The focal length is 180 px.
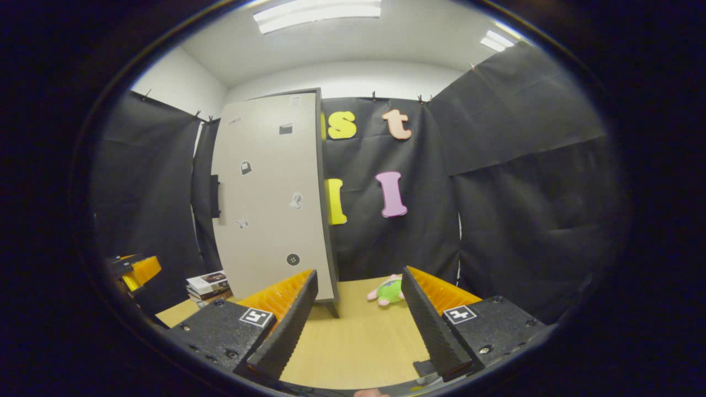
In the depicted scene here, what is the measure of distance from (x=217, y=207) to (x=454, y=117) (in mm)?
1240

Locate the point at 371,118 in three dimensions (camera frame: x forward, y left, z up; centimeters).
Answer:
(109.9, -11.6, 65.4)

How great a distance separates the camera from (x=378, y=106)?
110.7 centimetres

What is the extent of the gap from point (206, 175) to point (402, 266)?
144.4cm

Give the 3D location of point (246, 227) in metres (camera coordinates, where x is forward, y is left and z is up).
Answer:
(0.406, 0.286, -0.075)

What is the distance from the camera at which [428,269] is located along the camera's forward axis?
100.6 cm

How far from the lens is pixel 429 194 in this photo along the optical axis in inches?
40.11

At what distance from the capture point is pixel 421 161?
1.05 m

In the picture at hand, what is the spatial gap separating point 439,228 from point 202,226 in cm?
150.9

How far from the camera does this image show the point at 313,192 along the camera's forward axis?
435mm

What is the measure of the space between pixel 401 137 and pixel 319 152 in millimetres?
800

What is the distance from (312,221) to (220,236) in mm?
287

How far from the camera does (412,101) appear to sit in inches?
42.50

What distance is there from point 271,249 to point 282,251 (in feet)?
0.10

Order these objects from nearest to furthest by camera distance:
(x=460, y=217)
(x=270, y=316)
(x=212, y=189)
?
(x=270, y=316)
(x=212, y=189)
(x=460, y=217)

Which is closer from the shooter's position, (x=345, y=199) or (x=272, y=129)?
(x=272, y=129)

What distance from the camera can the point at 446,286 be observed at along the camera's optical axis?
9.7 centimetres

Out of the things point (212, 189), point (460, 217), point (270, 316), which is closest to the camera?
point (270, 316)

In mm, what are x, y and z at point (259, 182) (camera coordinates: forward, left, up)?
(419, 250, 61)

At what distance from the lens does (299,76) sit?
3.764ft

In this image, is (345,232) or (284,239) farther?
(345,232)

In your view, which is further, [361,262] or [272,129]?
[361,262]

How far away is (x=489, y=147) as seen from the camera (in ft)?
2.20
